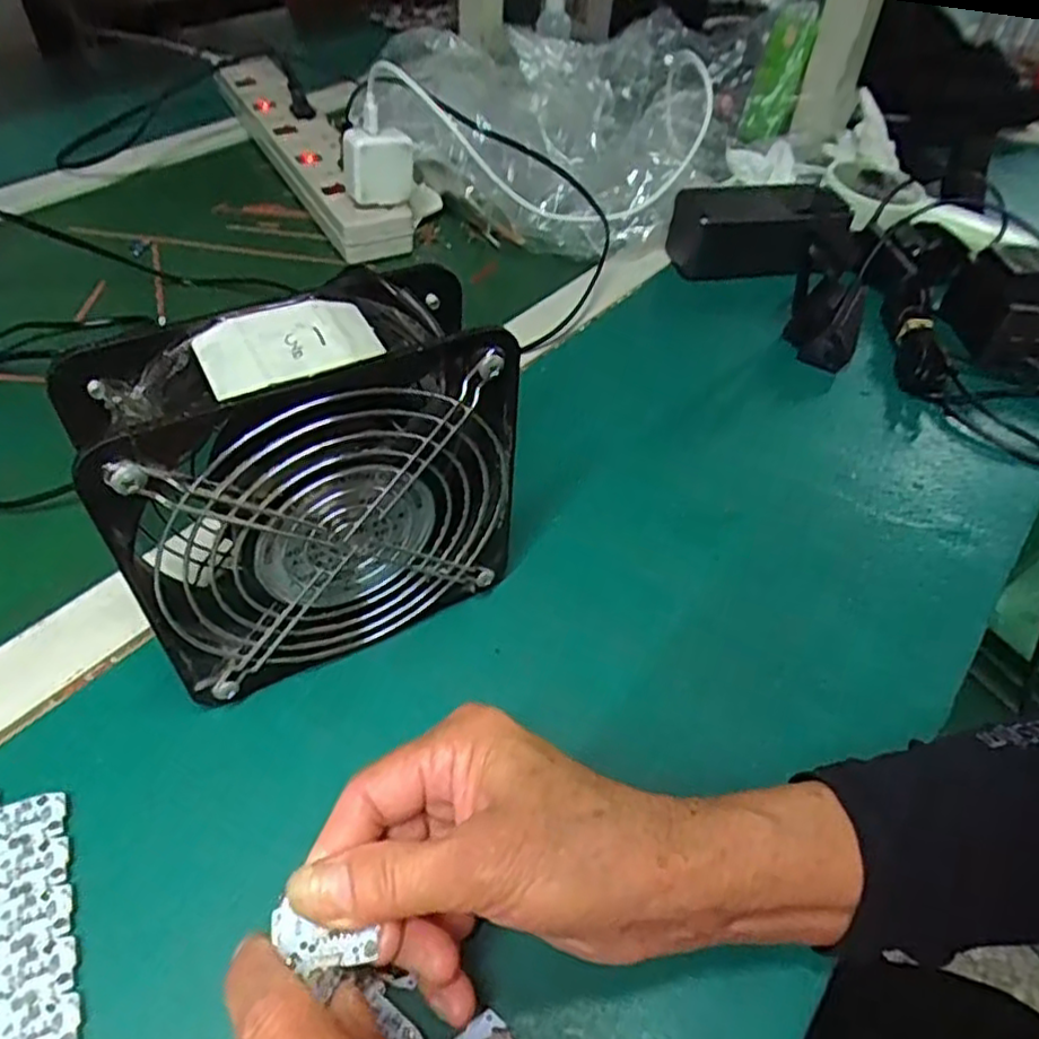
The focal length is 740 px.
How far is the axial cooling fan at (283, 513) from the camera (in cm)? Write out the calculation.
Edges: (74, 487), (518, 356)
True size ≈ 18.4 cm
Apparent size = √((518 − 74)² + (487 − 356)²) = 463 px
Depth = focal length × true size / apparent size = 740 × 18.4 / 463 = 29.4 cm
